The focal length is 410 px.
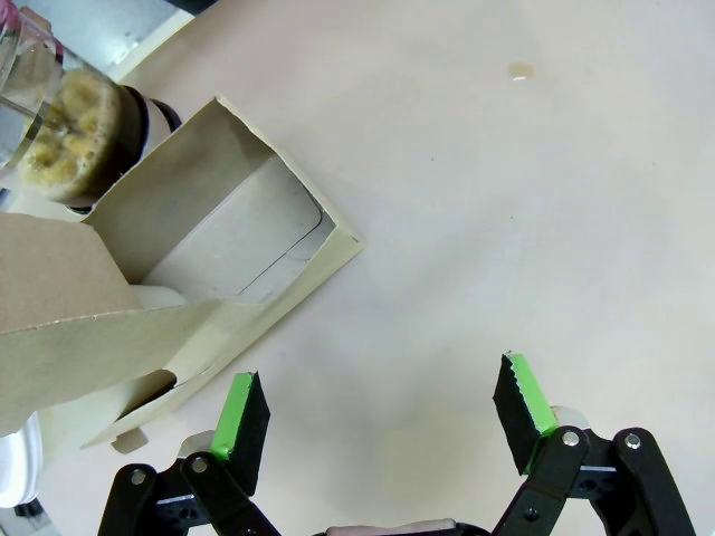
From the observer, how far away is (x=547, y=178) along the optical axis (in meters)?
0.229

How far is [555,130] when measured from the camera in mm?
229

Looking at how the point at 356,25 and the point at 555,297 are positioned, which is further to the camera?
the point at 356,25

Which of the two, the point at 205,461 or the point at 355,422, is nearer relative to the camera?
the point at 205,461

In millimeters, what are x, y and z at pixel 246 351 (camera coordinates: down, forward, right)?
(50, 250, -71)

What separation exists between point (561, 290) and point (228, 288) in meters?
0.209

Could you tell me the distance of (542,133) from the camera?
0.230 metres

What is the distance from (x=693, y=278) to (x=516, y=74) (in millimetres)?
186

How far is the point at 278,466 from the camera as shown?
24.3 cm

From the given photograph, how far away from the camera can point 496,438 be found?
224 mm

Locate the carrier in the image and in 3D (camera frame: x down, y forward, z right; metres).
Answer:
(201, 269), at (-0.003, 0.257, -0.104)

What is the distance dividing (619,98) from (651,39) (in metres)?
0.080

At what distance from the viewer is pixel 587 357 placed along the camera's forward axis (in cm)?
21.9

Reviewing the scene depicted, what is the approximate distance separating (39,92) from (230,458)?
0.631 ft

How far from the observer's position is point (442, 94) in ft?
0.791

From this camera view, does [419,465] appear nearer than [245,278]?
Yes

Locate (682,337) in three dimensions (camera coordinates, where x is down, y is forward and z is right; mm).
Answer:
(43, 208, 219)

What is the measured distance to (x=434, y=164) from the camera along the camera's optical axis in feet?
0.786
